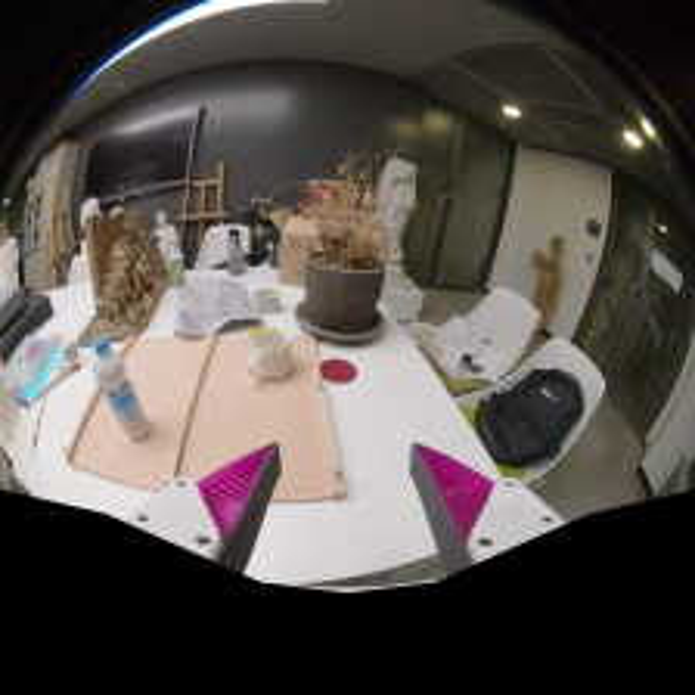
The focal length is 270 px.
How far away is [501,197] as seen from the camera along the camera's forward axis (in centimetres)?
305.3

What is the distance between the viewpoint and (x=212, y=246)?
1.767m

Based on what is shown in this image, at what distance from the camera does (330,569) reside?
0.890 ft

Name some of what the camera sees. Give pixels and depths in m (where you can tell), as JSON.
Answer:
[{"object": "black bag", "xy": [529, 417], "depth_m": 0.789}, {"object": "tan mat", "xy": [156, 426], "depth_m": 0.408}, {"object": "clear water bottle", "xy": [122, 395]}, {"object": "red disc", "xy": [339, 370], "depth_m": 0.644}, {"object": "white table", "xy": [342, 513], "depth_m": 0.353}, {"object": "small cup", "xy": [274, 358], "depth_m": 0.545}]

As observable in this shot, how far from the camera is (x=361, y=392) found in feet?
1.950

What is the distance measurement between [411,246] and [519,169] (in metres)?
2.315

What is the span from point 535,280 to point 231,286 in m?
3.765

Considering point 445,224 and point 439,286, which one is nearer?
point 445,224

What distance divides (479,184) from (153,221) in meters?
3.971

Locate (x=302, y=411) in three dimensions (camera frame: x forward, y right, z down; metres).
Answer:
(0.518, -0.092, 0.128)

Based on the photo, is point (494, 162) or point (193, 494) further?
point (494, 162)

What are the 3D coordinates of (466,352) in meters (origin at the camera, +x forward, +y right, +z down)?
(1.329, 0.617, 0.032)

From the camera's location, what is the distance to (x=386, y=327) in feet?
2.857

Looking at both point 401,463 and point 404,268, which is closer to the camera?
point 401,463

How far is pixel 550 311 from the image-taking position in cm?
272.9

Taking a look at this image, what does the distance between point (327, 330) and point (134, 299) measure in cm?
68.1

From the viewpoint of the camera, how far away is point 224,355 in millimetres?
628

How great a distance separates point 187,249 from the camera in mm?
2281
